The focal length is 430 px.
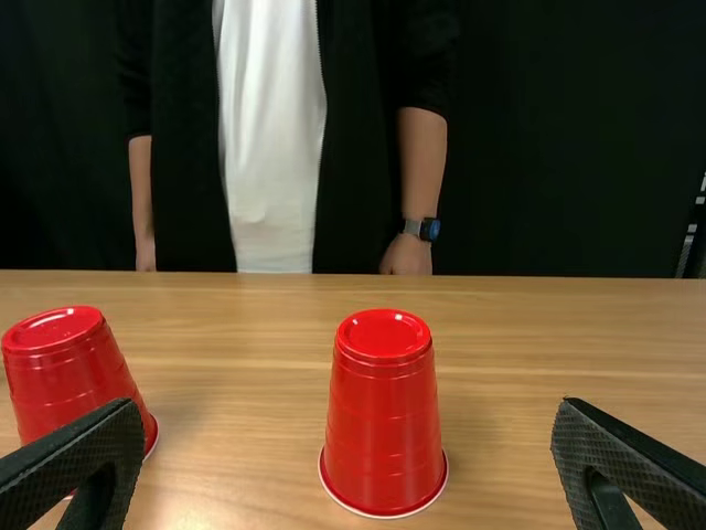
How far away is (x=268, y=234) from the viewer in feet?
2.166

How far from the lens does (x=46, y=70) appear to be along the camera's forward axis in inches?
29.82

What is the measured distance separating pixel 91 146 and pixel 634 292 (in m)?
0.937

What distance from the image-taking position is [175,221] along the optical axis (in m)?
0.671

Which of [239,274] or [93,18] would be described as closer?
[239,274]

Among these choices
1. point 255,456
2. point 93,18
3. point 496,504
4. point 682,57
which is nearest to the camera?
point 496,504

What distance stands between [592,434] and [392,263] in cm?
61.2

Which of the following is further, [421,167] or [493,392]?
[421,167]

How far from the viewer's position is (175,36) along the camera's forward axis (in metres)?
0.567

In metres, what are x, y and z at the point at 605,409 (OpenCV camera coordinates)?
(0.224, 0.123, 0.366)

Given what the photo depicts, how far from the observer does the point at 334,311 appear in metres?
0.543

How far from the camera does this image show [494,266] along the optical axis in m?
0.980

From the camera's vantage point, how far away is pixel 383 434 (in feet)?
0.865

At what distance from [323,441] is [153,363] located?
0.216 metres

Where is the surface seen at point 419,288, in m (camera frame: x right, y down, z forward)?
(0.103, 0.030, 0.598)

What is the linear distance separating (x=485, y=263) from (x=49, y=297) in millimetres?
834

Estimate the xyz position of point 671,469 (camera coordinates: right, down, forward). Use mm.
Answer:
(47, 29, 61)

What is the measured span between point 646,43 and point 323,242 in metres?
0.740

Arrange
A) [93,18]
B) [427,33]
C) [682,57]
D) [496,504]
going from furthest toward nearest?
1. [682,57]
2. [93,18]
3. [427,33]
4. [496,504]

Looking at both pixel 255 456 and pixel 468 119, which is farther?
pixel 468 119

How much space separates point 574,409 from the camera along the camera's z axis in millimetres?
86

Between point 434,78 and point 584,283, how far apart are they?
369 mm

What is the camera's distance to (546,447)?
328 mm
